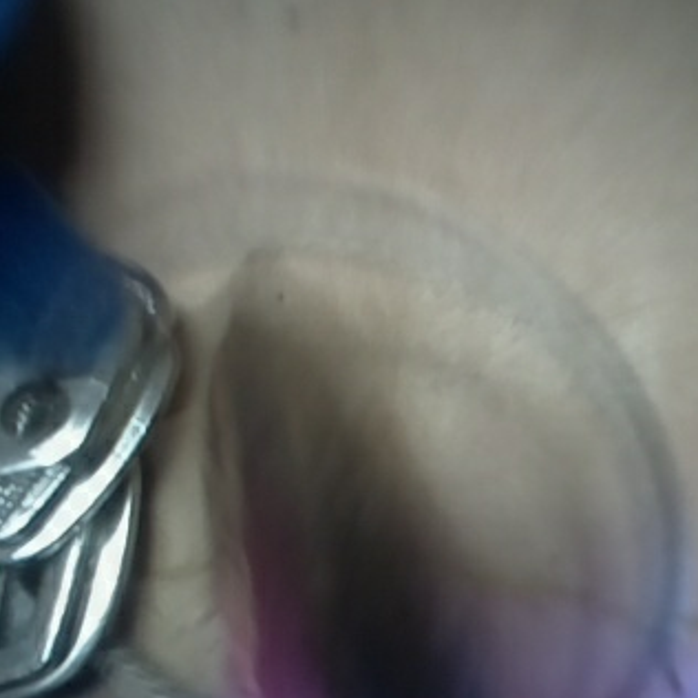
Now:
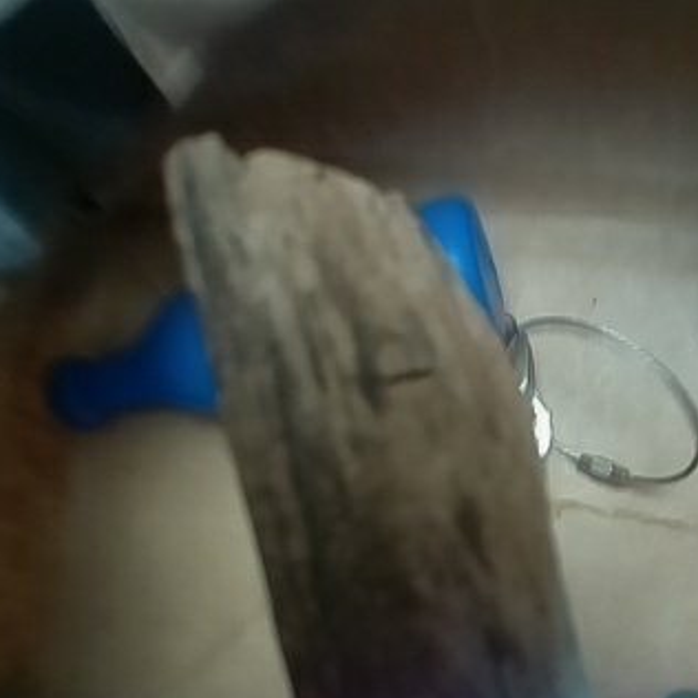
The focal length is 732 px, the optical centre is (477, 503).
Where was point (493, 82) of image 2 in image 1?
out of view
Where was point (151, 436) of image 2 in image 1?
out of view
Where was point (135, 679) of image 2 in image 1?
out of view
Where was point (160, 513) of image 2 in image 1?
out of view
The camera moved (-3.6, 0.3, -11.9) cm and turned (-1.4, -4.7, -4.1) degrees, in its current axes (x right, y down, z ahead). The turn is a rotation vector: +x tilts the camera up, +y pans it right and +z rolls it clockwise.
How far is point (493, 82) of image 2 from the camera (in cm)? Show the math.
Match in image 1: out of view, so can't triangulate
Estimated depth ≈ 16.9 cm
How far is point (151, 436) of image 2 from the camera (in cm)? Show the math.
Match in image 1: out of view, so can't triangulate
Estimated depth ≈ 19.1 cm
